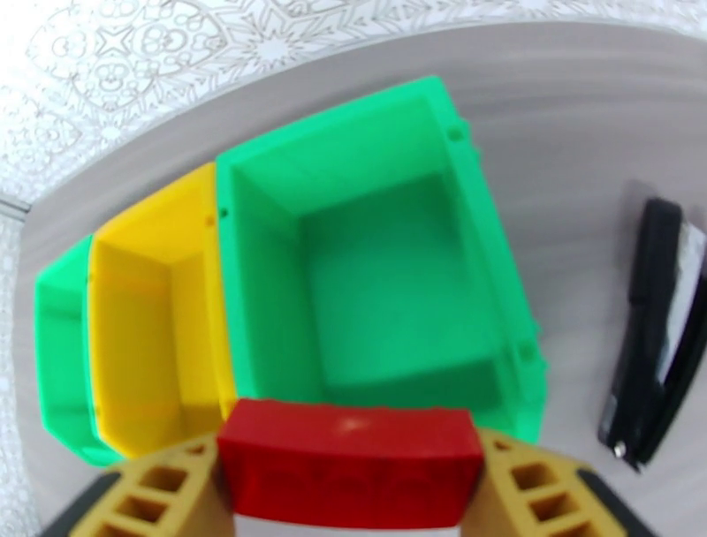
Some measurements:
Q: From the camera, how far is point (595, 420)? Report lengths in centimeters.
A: 16.0 centimeters.
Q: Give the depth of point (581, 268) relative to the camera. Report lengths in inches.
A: 7.1 inches.
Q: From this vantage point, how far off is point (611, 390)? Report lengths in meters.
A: 0.159 meters.
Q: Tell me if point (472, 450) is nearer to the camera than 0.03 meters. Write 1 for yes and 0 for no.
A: 0
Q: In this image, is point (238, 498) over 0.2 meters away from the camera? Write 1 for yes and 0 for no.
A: 0
